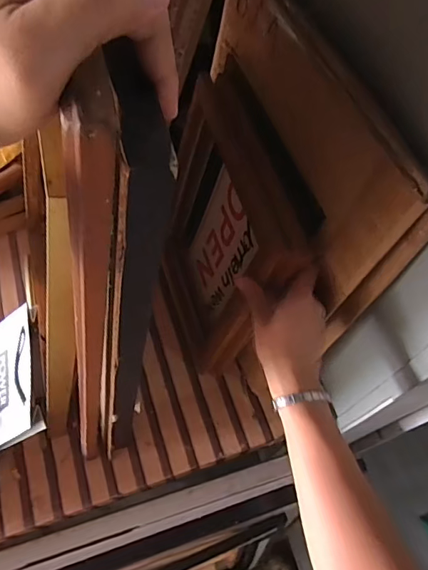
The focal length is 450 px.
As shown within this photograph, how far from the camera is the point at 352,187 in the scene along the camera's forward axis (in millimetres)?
412

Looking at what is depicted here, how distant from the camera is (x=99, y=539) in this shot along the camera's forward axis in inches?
27.14

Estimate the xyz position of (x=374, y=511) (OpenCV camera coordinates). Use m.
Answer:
(0.141, 0.199, 0.397)

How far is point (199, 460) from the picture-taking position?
68.8 centimetres

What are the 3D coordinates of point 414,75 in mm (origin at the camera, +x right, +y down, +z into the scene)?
(152, -159, 343)

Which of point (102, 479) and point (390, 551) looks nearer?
point (390, 551)

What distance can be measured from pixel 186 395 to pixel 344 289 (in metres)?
0.368

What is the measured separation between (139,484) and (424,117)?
60.0 centimetres

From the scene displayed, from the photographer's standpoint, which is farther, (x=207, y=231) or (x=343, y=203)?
(x=207, y=231)

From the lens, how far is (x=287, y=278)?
480 mm

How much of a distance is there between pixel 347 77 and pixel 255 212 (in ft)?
0.522

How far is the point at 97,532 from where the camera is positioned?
0.696m

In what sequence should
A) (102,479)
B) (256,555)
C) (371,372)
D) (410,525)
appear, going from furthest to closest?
(410,525) → (256,555) → (102,479) → (371,372)

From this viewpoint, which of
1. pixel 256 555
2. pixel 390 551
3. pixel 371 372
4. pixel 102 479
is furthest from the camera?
pixel 256 555

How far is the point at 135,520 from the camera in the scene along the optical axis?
70.1cm

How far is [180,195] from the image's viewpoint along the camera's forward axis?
0.757m

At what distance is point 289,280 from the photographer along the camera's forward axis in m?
0.479

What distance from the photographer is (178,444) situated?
0.697m

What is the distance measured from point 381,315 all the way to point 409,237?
13.7 cm

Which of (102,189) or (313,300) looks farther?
(313,300)

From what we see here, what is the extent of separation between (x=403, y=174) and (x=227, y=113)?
0.271m

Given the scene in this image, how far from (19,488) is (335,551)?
482 mm

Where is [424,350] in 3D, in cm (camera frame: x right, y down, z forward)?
(20.8, 6.4, 44.7)
